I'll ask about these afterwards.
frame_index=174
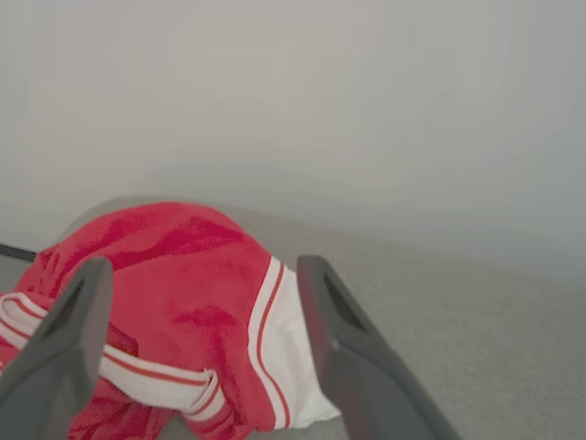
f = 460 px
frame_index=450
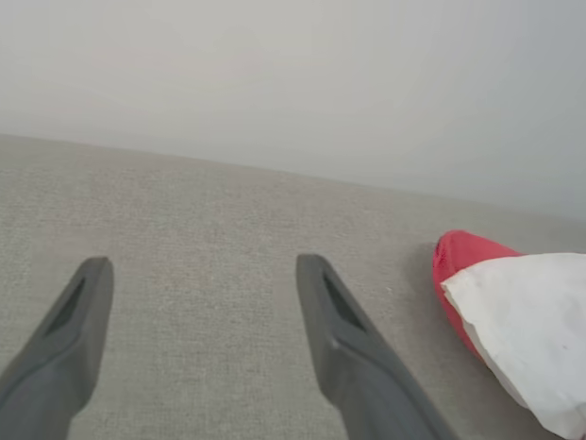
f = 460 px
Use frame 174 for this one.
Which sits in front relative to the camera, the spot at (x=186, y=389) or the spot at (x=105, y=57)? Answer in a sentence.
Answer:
The spot at (x=186, y=389) is in front.
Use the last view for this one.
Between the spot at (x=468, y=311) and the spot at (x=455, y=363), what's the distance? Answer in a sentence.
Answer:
That's roughly 4.9cm.
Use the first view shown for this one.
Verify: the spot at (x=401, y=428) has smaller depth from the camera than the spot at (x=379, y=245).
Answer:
yes
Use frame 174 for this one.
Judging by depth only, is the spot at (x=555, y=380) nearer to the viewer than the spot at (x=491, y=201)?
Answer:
yes
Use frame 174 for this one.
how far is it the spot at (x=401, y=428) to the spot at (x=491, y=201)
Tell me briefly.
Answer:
Roughly 54.9cm in a straight line.
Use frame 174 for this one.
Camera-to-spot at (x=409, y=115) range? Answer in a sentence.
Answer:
The depth is 51.3cm.
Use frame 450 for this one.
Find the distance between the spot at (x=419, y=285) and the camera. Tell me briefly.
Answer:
Somewhere near 36.7cm.
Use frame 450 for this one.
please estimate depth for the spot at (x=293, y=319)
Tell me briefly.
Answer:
30.4cm.
